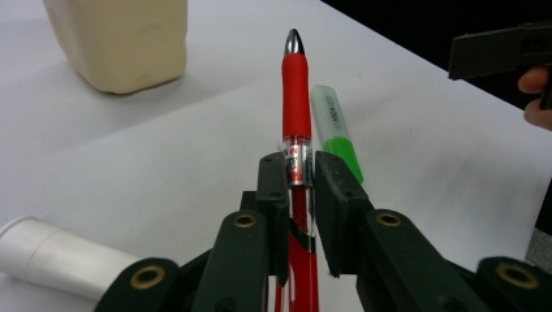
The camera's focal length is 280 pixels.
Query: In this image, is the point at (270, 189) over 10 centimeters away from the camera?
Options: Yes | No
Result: No
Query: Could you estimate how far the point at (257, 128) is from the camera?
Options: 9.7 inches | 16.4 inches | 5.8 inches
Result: 9.7 inches
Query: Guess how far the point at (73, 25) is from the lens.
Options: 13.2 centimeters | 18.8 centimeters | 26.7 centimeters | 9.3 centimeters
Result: 18.8 centimeters
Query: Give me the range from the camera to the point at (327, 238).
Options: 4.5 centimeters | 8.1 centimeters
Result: 8.1 centimeters
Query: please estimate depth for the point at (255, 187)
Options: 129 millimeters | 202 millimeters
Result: 202 millimeters
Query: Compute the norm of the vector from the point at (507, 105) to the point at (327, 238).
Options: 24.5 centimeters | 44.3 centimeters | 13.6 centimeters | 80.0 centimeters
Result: 44.3 centimeters
